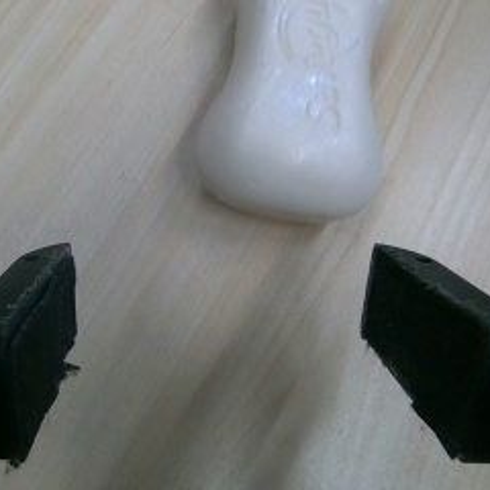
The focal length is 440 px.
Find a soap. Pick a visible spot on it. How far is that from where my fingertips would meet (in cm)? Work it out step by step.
Where the fingertips would meet: at (219, 274), depth: about 11.4 cm
Soap: at (297, 113), depth: about 11.4 cm
Forward = object depth - fingertip depth = 11.4 - 11.4 = 0.0 cm
Right of the fingertips: about 2.0 cm
Down from the fingertips: about -4.1 cm
Straight-line distance = sqrt(forward^2 + right^2 + down^2) = sqrt(0.0^2 + 2.0^2 + (-4.1)^2) = 4.6 cm
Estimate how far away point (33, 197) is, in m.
0.143
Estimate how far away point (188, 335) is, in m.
0.133
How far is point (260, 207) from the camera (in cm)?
12.1
